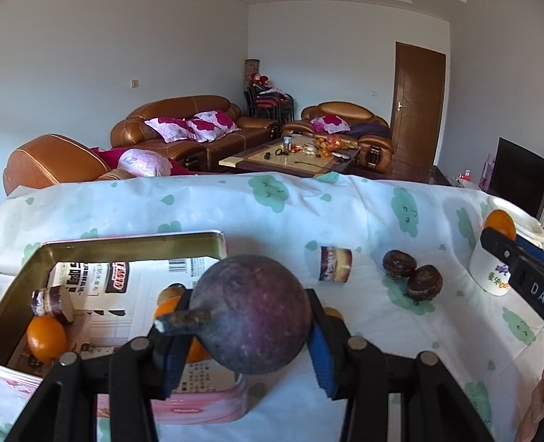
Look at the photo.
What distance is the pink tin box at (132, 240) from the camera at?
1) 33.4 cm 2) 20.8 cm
2
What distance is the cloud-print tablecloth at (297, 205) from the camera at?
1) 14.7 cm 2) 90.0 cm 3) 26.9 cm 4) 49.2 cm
3
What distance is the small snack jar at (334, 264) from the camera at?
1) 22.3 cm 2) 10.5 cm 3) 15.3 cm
1
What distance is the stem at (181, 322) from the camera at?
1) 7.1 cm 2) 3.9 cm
1
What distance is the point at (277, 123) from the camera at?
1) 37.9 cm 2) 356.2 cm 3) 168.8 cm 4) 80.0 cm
2
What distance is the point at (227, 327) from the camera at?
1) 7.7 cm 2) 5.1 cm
1
